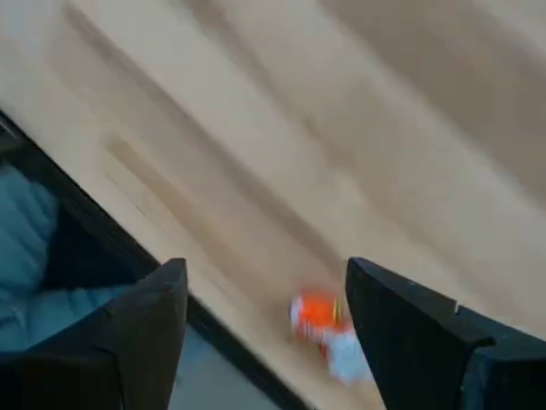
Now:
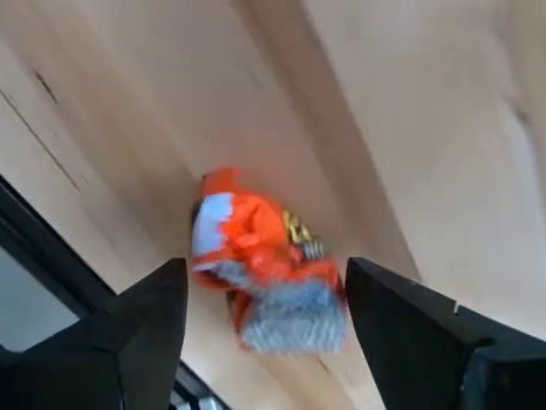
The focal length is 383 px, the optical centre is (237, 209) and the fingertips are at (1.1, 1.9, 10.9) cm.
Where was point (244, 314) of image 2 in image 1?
[323, 356]
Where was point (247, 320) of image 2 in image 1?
[325, 359]
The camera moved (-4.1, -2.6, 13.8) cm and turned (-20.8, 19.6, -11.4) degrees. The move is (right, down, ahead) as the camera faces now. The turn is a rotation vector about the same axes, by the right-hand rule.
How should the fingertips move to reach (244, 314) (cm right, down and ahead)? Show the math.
Same point in image 1: (323, 356)
Lens distortion: small
With the camera's turn undone = (323, 356) rotated by (20.8, -19.6, 11.4) degrees = (173, 210)
Disparity in y = 210 - 314 = -104 px
Pixels from centre = 210 - 209 = 1 px
Depth = (focal length * move down - pixels from centre * move ahead) / disparity = (383 * (-2.6) - 1 * 13.8) / (-104) = (-995.8 - 13.8) / (-104) = -1009.6 / (-104) = 9.7 cm
Right of the camera = (x - centre x) * depth / focal length = (244 - 237) * 9.7 / 383 = 0.2 cm
Down from the camera = (y - centre y) * depth / focal length = (314 - 209) * 9.7 / 383 = 2.7 cm
From the fingertips = (right, down, depth) - fingertips = (0.2, 2.7, 9.7) - (1.1, 1.9, 10.9) = (-0.9, 0.8, -1.2) cm
Between the fingers? yes
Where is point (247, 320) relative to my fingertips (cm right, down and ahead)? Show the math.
Same point in image 1: (325, 359)
Lens distortion: small
With the camera's turn undone = (325, 359) rotated by (20.8, -19.6, 11.4) degrees = (175, 212)
Disparity in y = 212 - 320 = -108 px
Pixels from centre = 212 - 209 = 3 px
Depth = (focal length * move down - pixels from centre * move ahead) / disparity = (383 * (-2.6) - 3 * 13.8) / (-108) = (-995.8 - 41.4) / (-108) = -1037.2 / (-108) = 9.6 cm
Right of the camera = (x - centre x) * depth / focal length = (247 - 237) * 9.6 / 383 = 0.3 cm
Down from the camera = (y - centre y) * depth / focal length = (320 - 209) * 9.6 / 383 = 2.8 cm
From the fingertips = (right, down, depth) - fingertips = (0.3, 2.8, 9.6) - (1.1, 1.9, 10.9) = (-0.8, 0.9, -1.3) cm
Between the fingers? yes
